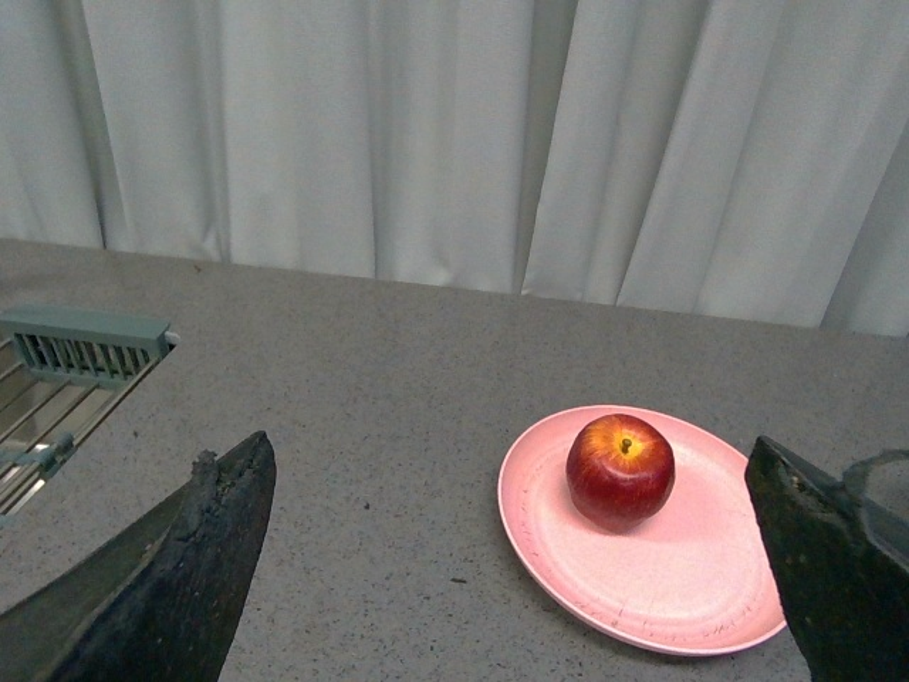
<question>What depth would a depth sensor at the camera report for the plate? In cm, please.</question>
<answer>39.8</answer>
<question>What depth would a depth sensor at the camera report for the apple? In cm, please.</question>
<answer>40.2</answer>
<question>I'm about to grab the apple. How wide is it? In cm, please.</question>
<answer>7.7</answer>
